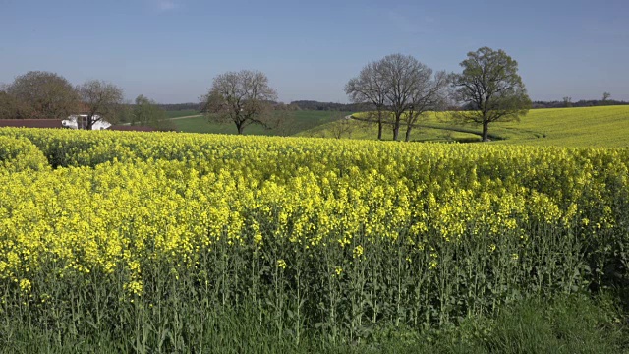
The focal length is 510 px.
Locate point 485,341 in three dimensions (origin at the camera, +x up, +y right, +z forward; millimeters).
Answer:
(-1926, 1995, 5973)

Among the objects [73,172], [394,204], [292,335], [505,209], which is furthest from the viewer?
[73,172]

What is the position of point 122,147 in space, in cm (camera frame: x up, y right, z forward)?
(122, -809, 2150)

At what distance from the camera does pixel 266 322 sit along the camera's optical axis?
588cm

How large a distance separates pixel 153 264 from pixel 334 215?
7.65 ft

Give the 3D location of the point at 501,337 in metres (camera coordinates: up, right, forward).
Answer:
(-1.88, 2.19, 5.98)

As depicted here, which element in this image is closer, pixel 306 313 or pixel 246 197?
pixel 306 313

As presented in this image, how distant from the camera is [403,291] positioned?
21.1 ft

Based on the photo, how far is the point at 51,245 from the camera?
18.7ft

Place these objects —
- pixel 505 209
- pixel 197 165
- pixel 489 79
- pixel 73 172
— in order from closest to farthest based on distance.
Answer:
1. pixel 505 209
2. pixel 73 172
3. pixel 197 165
4. pixel 489 79

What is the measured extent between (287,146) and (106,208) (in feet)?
50.7

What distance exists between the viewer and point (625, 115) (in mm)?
55844

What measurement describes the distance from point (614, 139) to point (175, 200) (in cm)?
3718

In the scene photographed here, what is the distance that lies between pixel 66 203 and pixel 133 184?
2531 millimetres

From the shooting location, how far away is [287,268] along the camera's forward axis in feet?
21.6

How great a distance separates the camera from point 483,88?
6356 centimetres

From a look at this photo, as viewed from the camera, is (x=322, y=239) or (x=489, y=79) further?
(x=489, y=79)

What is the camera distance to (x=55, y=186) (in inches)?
408

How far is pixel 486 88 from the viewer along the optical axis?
6331cm

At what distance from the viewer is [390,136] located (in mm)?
71000

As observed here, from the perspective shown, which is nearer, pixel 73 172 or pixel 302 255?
pixel 302 255

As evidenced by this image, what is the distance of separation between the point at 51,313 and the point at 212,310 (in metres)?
1.68

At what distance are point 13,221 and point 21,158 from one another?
1170 cm
